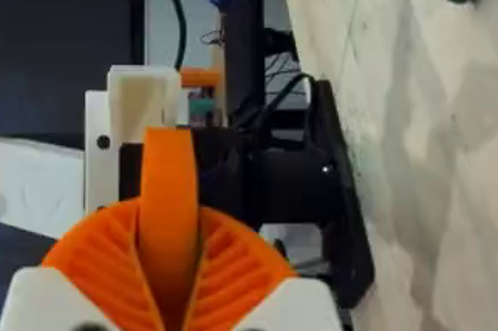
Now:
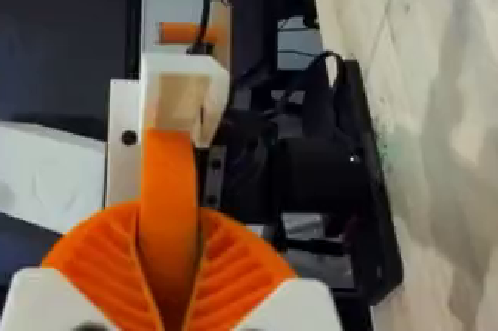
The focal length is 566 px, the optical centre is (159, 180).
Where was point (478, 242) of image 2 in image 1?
[431, 230]
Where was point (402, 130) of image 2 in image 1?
[367, 138]
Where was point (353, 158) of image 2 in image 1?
[326, 168]
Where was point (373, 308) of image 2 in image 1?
[353, 311]
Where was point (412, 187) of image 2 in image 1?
[377, 190]
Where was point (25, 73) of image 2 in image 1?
[32, 120]
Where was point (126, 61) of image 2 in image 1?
hidden
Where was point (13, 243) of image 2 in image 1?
hidden
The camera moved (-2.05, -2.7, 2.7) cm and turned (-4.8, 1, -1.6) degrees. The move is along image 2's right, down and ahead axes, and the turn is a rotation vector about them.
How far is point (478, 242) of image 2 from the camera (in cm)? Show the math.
Same point in image 1: (431, 230)
Lens distortion: small
Corrected for the turn = (431, 230) rotated by (4.8, -1, 1.6) degrees = (417, 190)
Disparity in x = 417 − 478 = -61 px
Pixels from centre = 417 − 159 = 258 px
Depth = (focal length × move right − pixels from centre × move ahead) ÷ disparity = (566 × (-2.05) − 258 × 2.7) ÷ (-61) = (-1160.3 − 696.6) ÷ (-61) = -1856.9 ÷ (-61) = 30.4 cm
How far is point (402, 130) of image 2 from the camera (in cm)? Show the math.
Same point in image 1: (367, 138)
Lens distortion: small
Corrected for the turn = (367, 138) rotated by (4.8, -1, 1.6) degrees = (359, 96)
Disparity in x = 359 − 402 = -43 px
Pixels from centre = 359 − 159 = 200 px
Depth = (focal length × move right − pixels from centre × move ahead) ÷ disparity = (566 × (-2.05) − 200 × 2.7) ÷ (-43) = (-1160.3 − 540) ÷ (-43) = -1700.3 ÷ (-43) = 39.5 cm
